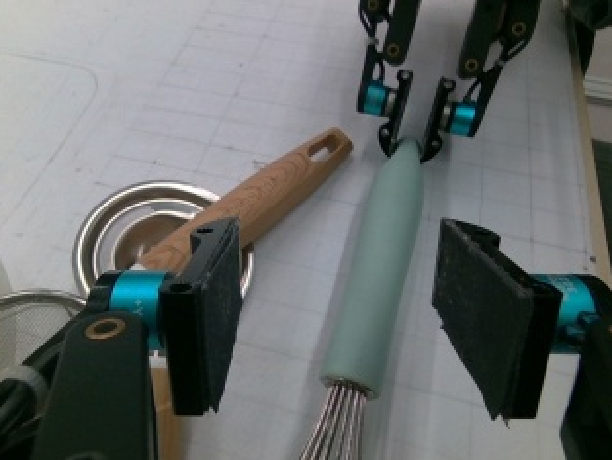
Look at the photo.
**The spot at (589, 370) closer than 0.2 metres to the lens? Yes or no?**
yes

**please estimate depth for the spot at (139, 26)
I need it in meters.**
0.284 metres

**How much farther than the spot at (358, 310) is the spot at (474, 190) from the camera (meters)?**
0.057 metres

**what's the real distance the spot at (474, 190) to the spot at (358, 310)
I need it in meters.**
0.099 metres

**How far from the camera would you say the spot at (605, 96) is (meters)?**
1.169 metres

